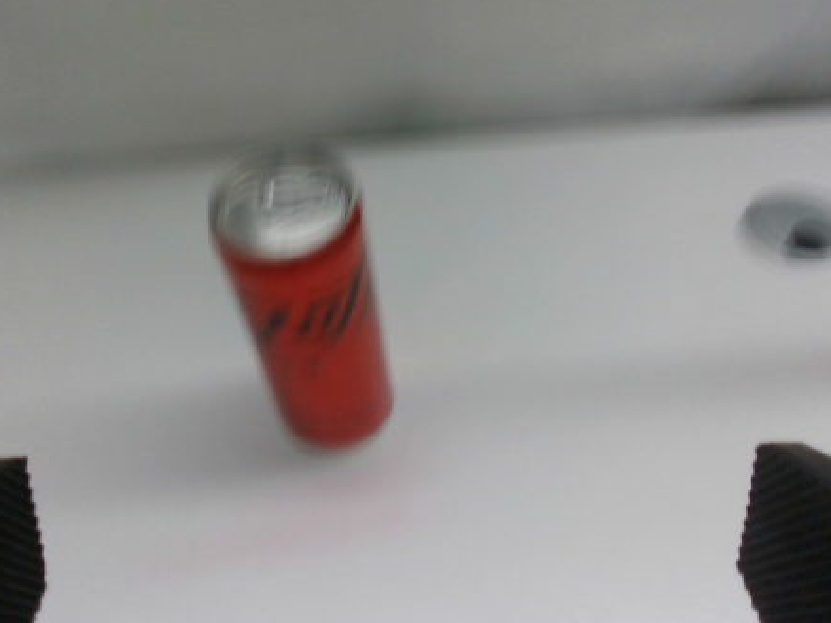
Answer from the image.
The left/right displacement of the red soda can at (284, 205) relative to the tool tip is 3.5 centimetres left.
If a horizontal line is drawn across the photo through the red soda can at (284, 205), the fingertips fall below it.
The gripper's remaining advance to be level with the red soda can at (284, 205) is 19.3 centimetres.
